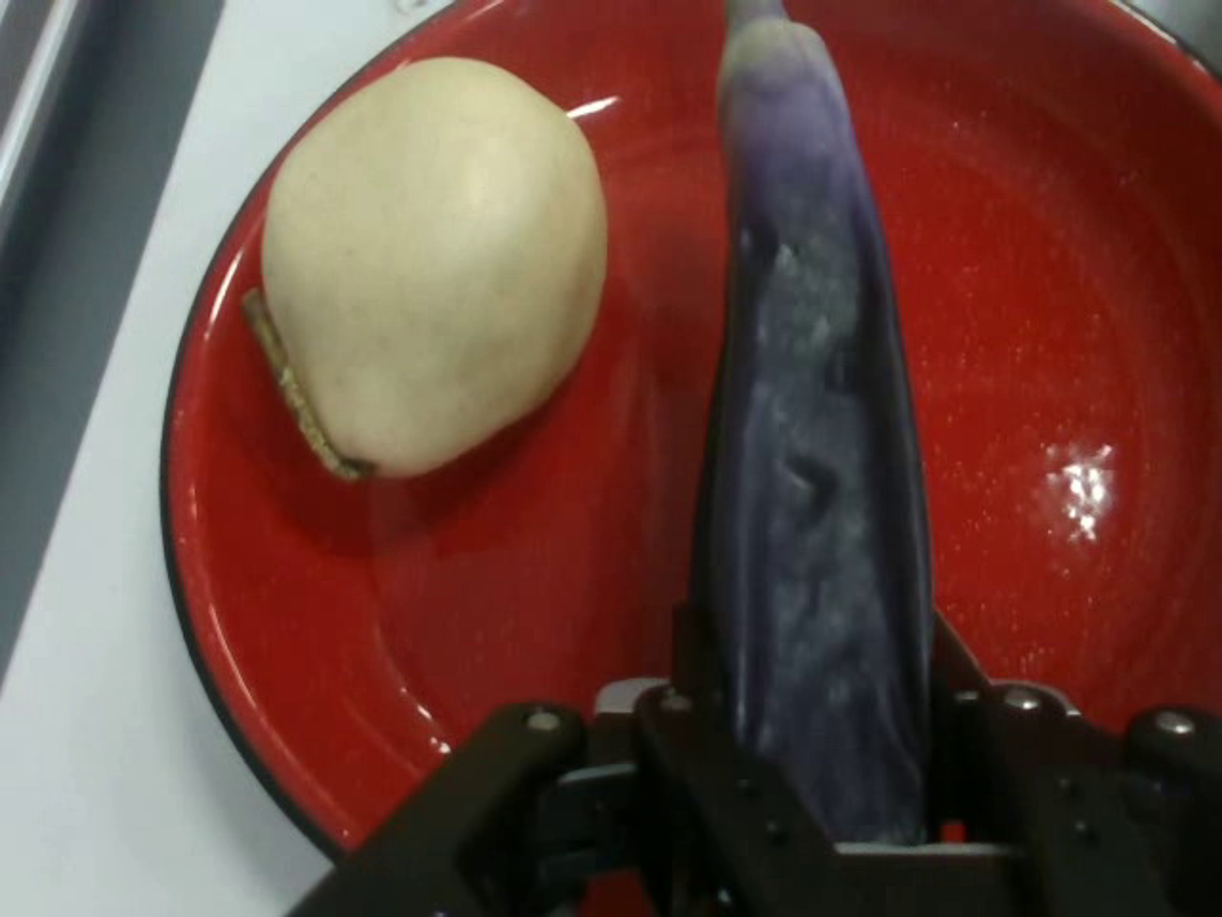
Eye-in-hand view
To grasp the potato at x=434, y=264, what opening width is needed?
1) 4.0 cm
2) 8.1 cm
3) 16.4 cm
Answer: 2) 8.1 cm
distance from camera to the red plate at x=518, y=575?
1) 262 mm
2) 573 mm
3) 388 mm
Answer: 1) 262 mm
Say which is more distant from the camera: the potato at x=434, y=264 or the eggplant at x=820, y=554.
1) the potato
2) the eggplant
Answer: 1) the potato
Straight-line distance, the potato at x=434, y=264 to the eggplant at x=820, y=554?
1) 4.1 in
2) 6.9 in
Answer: 1) 4.1 in
